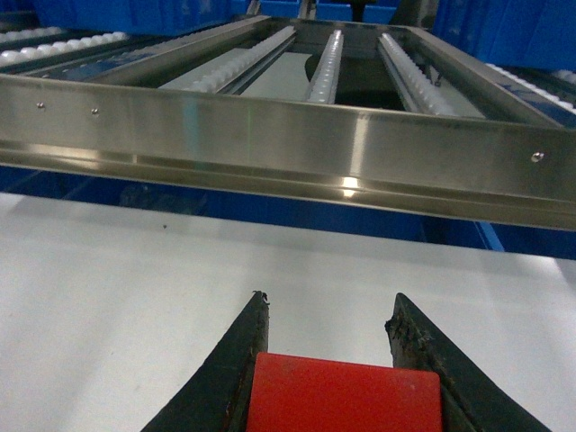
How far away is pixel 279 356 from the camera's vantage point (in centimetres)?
6.9

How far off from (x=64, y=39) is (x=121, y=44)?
15.3 centimetres

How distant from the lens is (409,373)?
0.072 m

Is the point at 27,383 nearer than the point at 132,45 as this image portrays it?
Yes

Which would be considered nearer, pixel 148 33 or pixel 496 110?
pixel 496 110

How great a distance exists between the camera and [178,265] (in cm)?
40.6

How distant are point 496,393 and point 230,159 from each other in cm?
32.7

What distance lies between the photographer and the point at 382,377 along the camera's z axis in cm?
6.7

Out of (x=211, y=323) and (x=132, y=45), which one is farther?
(x=132, y=45)

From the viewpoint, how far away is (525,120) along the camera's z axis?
15.19 inches

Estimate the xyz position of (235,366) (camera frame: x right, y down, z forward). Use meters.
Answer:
(-0.011, 0.027, 0.067)

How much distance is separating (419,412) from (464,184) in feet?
1.039

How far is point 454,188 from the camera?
1.141ft

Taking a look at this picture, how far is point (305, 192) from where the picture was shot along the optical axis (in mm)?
374

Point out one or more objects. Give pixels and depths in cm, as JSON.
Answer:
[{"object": "red block", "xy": [343, 395], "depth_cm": 6.4}]

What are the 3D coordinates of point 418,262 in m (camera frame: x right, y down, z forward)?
(0.146, 0.045, 0.426)

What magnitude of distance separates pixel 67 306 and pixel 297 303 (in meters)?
0.234

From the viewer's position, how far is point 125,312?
1.182 ft
